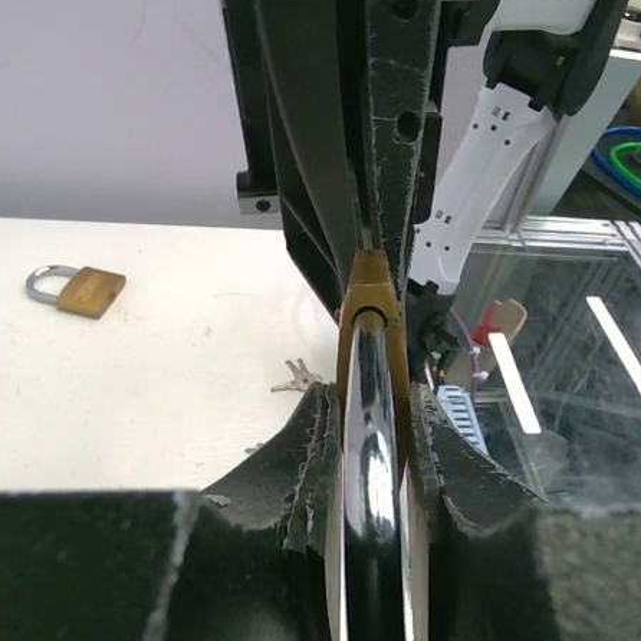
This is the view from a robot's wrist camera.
[request] From the camera's view, a person staring at the padlock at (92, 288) hears 'look at the small silver key at (299, 374)'. Which way do they turn, right or left?
[reply] Right
[request] Counting items across the picture from one side, which side, left or right, should you count from for the small silver key at (299, 374) to be counted after the padlock?
[reply] Left
